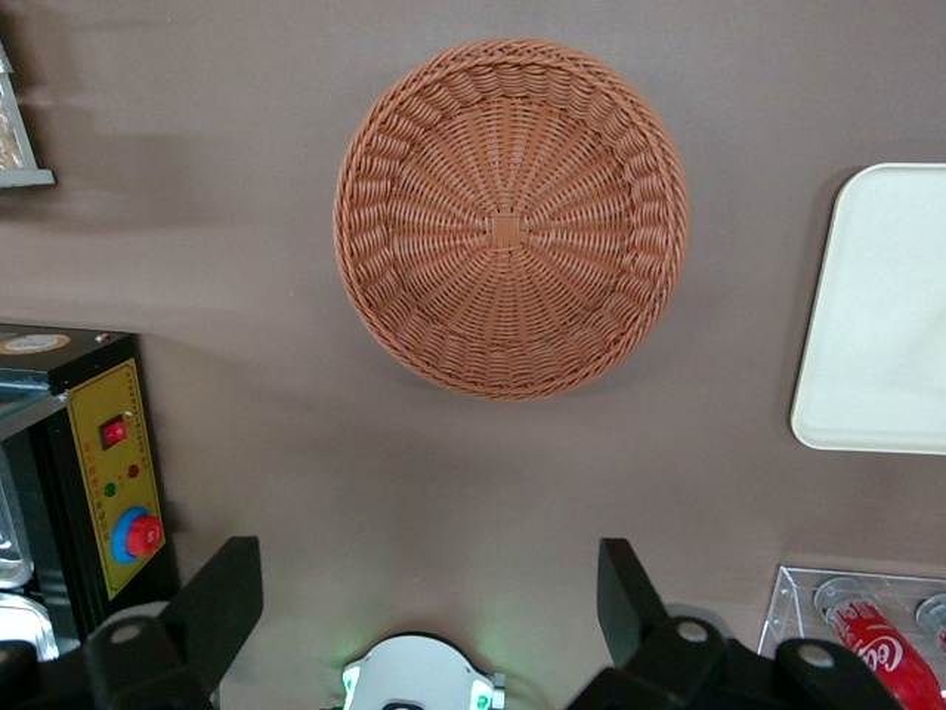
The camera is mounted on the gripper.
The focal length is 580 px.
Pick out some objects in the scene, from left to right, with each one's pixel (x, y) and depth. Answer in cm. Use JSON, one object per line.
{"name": "black and yellow machine", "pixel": [83, 540], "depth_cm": 53.6}
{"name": "round wicker basket", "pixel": [510, 216], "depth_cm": 50.9}
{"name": "red soda can", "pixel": [853, 613], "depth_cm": 56.6}
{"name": "white rectangular tray", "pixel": [872, 377], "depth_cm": 53.9}

